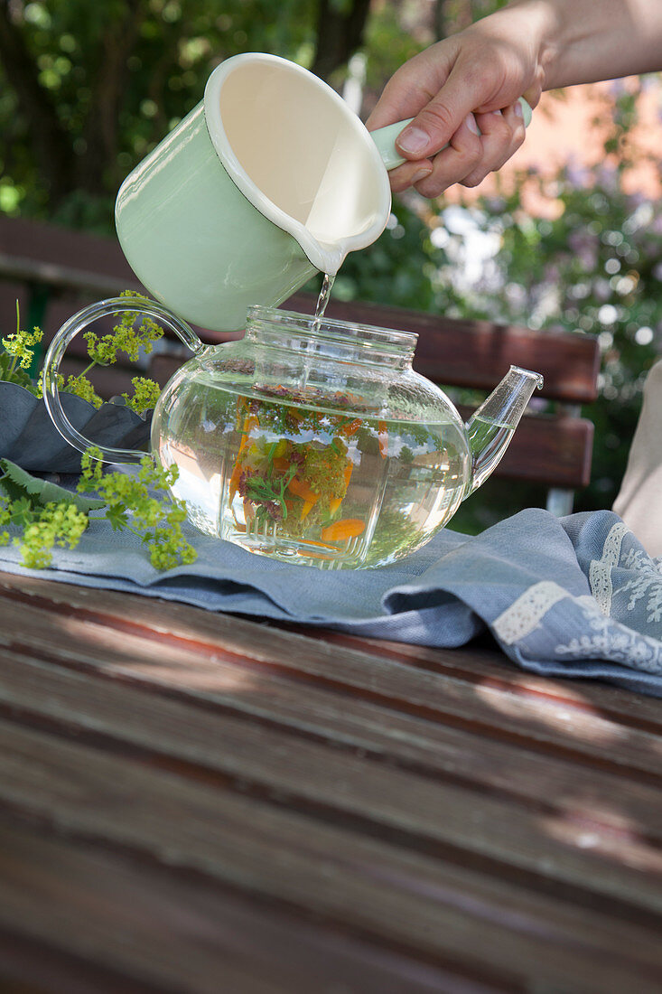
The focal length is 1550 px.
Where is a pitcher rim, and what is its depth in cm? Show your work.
Position in the image: (256, 197)
Opposite edges: (219, 66), (352, 250)
Span in pixels = √((352 - 219)² + (250 - 66)²) = 227 px
Physical span ≈ 10.9 cm
Depth = focal length · physical span / span in pixels = 1550 · 10.9 / 227 = 74.4 cm
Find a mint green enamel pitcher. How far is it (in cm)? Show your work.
Position in the image: (255, 192)
Opposite edges: (144, 284), (352, 112)
Span in pixels = √((352 - 144)² + (284 - 112)²) = 270 px
Physical span ≈ 13.6 cm
Depth = focal length · physical span / span in pixels = 1550 · 13.6 / 270 = 78.1 cm
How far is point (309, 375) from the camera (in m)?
0.744
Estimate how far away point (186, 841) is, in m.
0.484
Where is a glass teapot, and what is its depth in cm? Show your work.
Position in the image: (310, 436)
Opposite edges: (43, 389), (493, 468)
Span in pixels = √((493 - 43)² + (468 - 389)²) = 457 px
Physical span ≈ 22.2 cm
Depth = focal length · physical span / span in pixels = 1550 · 22.2 / 457 = 75.3 cm
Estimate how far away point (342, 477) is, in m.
0.746
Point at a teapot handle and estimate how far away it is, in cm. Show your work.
Position in the image: (71, 333)
Opposite edges: (58, 430), (145, 299)
Span in pixels = √((145 - 58)² + (430 - 299)²) = 157 px
Physical span ≈ 7.8 cm
Depth = focal length · physical span / span in pixels = 1550 · 7.8 / 157 = 77.0 cm
